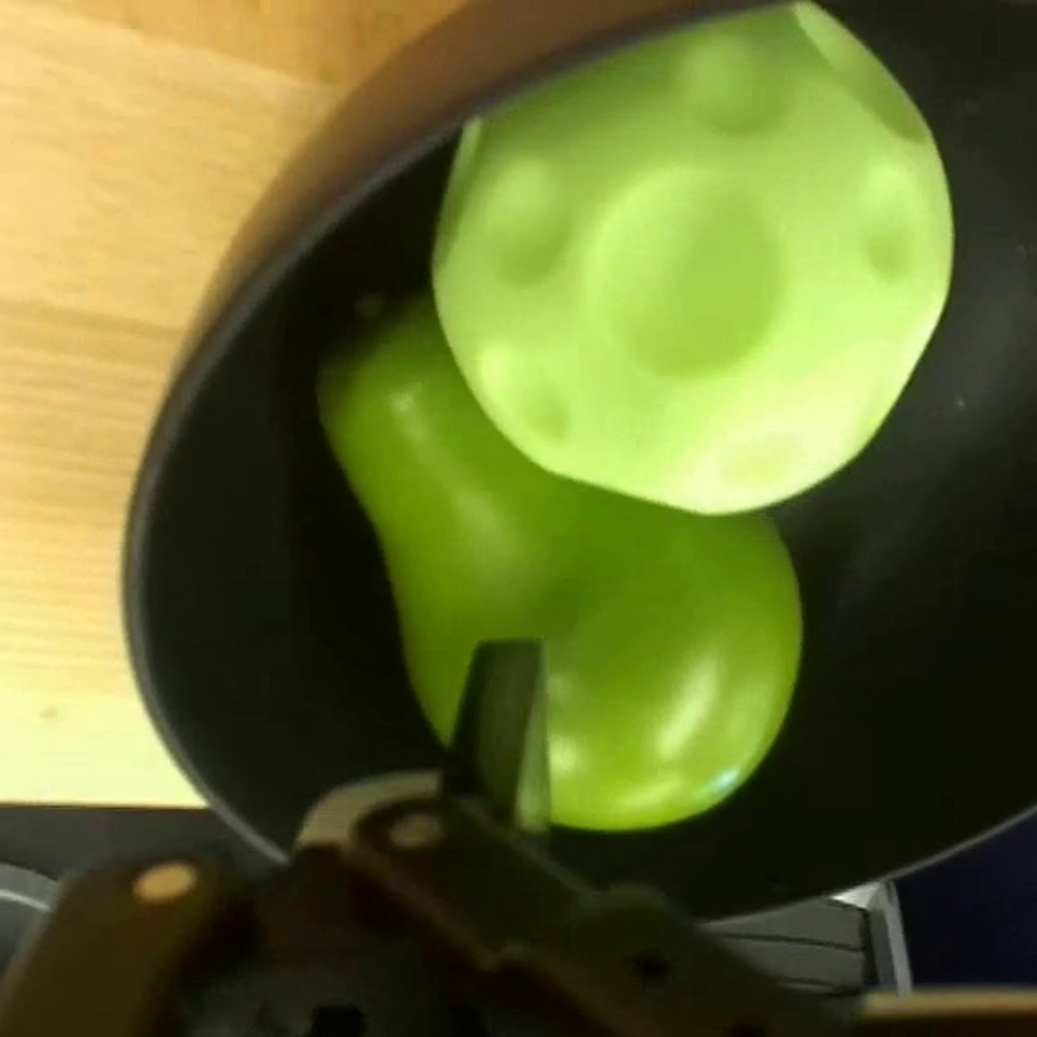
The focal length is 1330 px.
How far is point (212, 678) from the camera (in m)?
0.18
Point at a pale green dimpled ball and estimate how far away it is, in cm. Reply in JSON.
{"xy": [694, 270], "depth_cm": 15.2}
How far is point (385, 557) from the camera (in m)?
0.20
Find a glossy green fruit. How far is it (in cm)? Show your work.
Pixel: (640, 669)
Endpoints: (347, 479), (767, 751)
Size in pixels = √((767 − 347)² + (751 − 479)²) = 500 px
True size ≈ 7.7 cm
Distance = focal length × true size ÷ size in pixels = 1330 × 7.7 ÷ 500 = 20.5 cm
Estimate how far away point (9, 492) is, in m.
0.22
